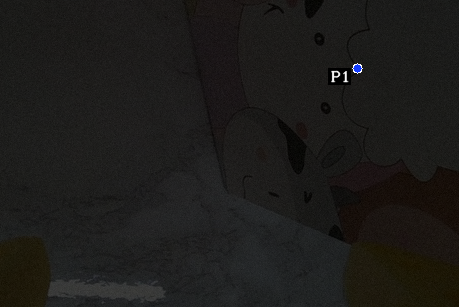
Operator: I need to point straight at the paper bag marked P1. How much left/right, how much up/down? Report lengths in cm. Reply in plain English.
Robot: Needs 3.8 cm right and 4.1 cm up to point at the paper bag marked P1.
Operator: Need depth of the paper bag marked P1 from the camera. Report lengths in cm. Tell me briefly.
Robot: Depth: 9.5 cm.
